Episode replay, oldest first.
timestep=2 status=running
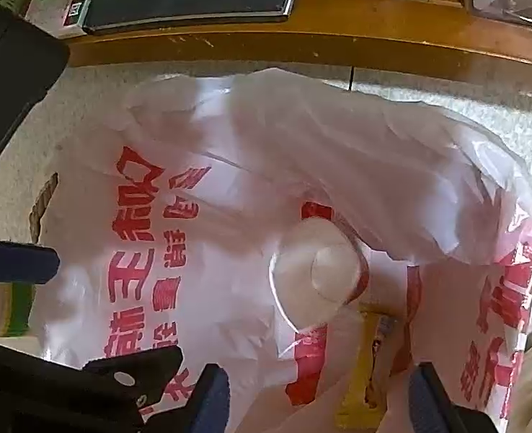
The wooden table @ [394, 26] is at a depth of 22 cm.
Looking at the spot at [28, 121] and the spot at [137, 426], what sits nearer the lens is the spot at [137, 426].
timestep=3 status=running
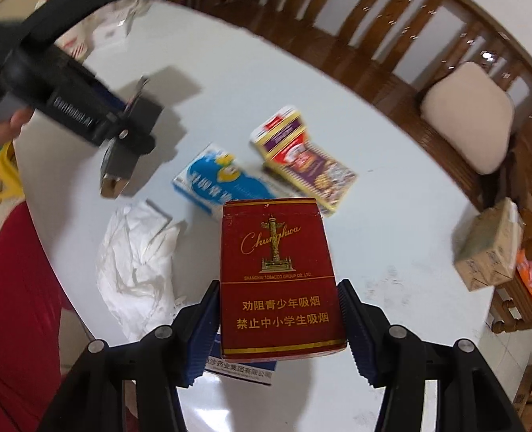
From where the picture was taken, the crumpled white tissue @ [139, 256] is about 18 cm away.
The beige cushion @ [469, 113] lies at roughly 62 cm from the camera.
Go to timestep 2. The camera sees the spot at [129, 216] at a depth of 25 cm.
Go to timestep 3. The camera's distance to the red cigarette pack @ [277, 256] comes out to 12 cm.
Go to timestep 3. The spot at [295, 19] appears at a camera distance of 97 cm.
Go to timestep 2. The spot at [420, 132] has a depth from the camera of 16 cm.
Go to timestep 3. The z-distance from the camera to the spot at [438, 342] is 21 cm.
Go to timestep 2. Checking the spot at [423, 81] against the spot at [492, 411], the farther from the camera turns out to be the spot at [423, 81].
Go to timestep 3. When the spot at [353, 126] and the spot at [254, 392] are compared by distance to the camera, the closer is the spot at [254, 392].
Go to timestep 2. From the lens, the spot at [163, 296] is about 29 cm away.
